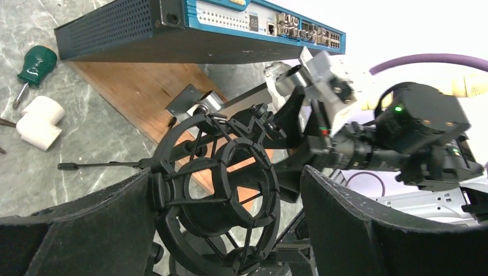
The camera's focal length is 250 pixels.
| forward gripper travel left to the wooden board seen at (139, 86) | 27.8cm |
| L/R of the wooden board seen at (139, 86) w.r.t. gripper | Left |
